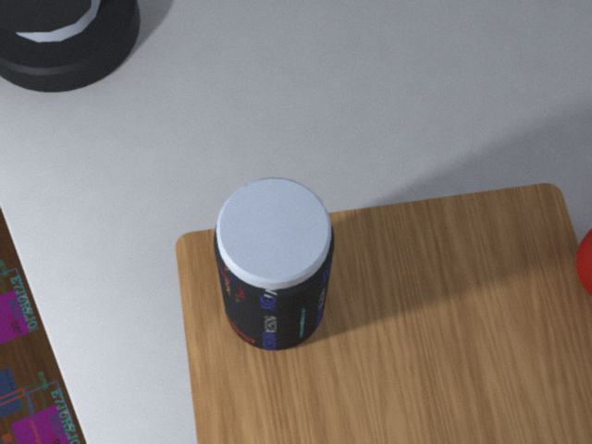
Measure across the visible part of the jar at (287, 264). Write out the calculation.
Physical span ≈ 7.1 cm
Endpoints: (216, 264), (330, 264)
Apparent span = 330 - 216 = 114 px
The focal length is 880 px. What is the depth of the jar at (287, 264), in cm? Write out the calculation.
Depth = focal length × physical span / apparent span = 880 × 7.1 / 114 = 54.8 cm
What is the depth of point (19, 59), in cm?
71.8
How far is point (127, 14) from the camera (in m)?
0.74
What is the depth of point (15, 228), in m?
0.70
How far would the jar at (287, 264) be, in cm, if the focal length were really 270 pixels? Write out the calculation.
Depth = focal length × physical span / apparent span = 270 × 7.1 / 114 = 16.8 cm
